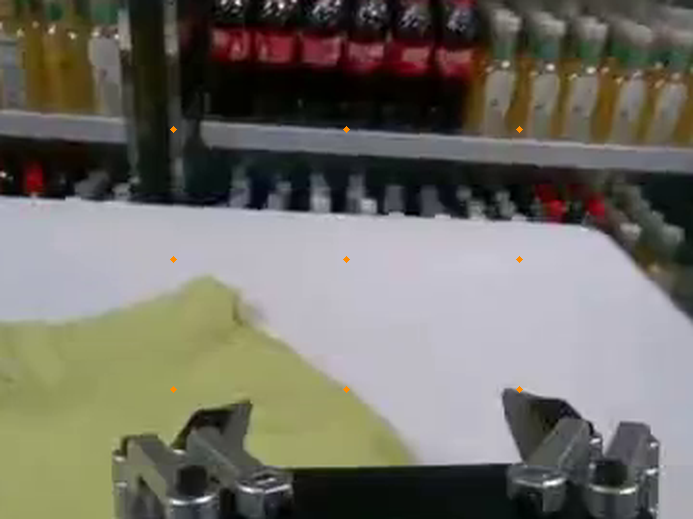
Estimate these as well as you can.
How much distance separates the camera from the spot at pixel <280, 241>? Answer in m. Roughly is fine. 0.52
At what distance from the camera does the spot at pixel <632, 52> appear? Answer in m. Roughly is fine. 1.03
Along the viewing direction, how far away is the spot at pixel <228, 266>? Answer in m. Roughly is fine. 0.48
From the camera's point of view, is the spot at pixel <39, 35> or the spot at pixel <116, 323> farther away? spot at pixel <39, 35>
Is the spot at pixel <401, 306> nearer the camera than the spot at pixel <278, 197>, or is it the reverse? spot at pixel <401, 306>
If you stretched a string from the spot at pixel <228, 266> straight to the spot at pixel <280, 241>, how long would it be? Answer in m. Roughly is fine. 0.06
